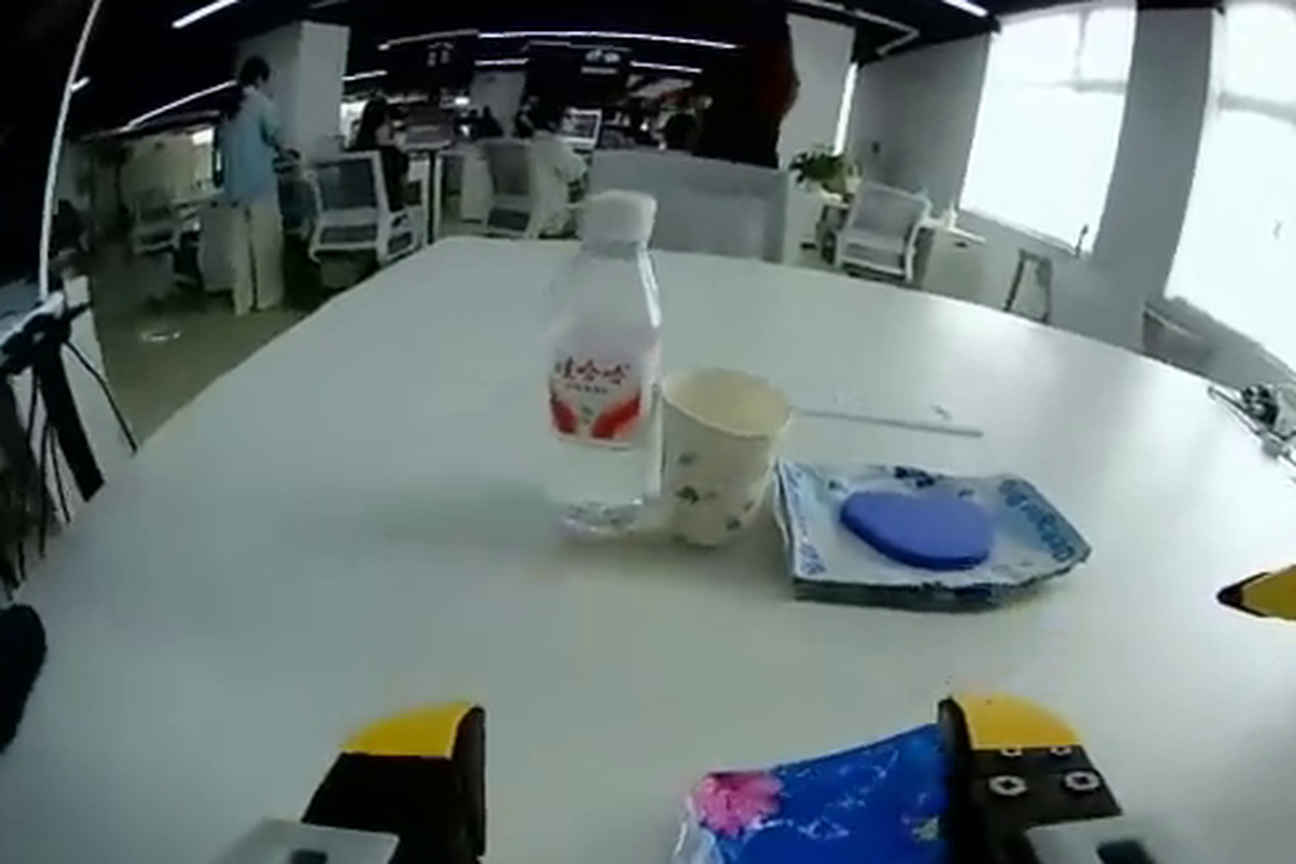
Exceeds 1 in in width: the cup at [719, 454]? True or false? True.
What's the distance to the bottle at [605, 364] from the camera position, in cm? 24.6 cm.
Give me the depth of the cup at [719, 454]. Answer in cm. 26.7 cm.
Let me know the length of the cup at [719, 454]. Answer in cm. 9.6 cm.
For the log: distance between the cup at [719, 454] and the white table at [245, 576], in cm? 26.7 cm.
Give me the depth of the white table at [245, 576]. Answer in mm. 219 mm.
